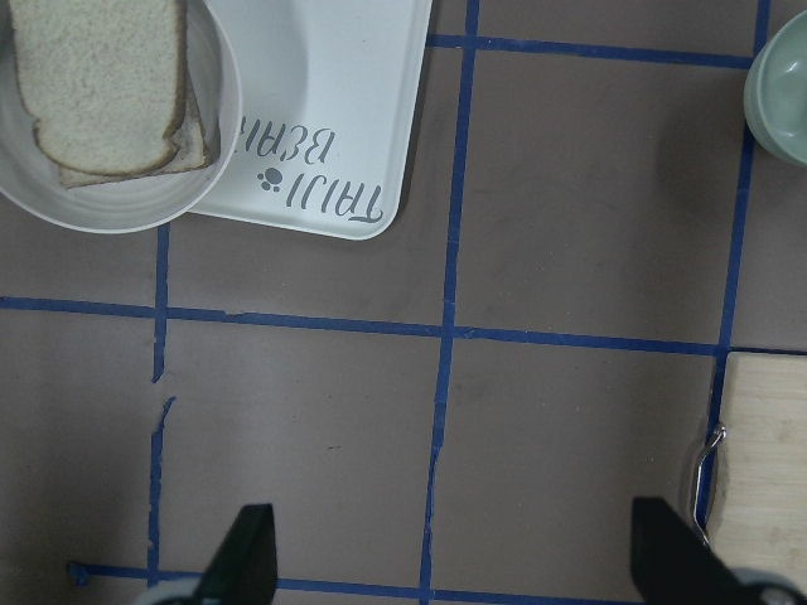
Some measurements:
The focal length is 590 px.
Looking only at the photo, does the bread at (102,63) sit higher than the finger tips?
Yes.
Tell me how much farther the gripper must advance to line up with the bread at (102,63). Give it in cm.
I'd say 27.5 cm.
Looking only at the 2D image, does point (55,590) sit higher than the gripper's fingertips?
No.
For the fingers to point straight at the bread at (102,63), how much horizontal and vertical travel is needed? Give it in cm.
22.7 cm to the left and 19.7 cm up, roughly.
